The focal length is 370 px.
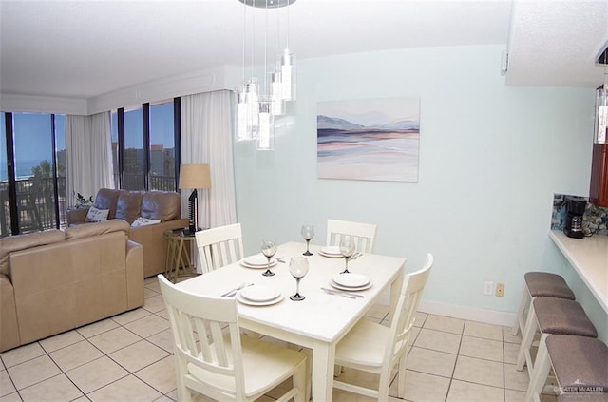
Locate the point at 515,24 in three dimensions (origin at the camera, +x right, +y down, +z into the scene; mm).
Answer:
(962, -804, 1699)

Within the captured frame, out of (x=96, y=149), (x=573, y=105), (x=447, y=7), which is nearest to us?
(x=447, y=7)

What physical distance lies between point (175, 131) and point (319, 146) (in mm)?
2444

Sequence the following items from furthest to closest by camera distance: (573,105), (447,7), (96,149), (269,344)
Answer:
1. (96,149)
2. (573,105)
3. (447,7)
4. (269,344)

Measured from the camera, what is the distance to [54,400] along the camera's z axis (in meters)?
2.25

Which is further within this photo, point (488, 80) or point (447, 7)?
point (488, 80)

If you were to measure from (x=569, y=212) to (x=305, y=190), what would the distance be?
2325 millimetres

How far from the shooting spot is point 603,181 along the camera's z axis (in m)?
2.46

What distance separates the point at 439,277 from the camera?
11.2 feet

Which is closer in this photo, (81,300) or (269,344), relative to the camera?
(269,344)

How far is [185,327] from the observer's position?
5.29 ft

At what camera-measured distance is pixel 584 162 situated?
2.89m

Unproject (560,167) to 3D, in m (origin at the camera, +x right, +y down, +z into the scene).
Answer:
(2.03, -0.26, 2.95)

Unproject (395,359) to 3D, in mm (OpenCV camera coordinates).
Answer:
(498, 862, 2029)

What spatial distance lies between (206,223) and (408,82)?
286cm

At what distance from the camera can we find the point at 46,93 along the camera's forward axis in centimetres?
631

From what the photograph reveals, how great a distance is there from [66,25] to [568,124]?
397cm

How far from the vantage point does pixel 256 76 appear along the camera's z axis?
13.6 feet

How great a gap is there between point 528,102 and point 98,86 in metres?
5.55

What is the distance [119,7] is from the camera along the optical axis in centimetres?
253

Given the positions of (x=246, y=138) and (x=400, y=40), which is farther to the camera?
(x=400, y=40)

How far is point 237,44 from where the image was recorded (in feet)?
11.0

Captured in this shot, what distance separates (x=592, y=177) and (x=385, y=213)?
1.61 metres
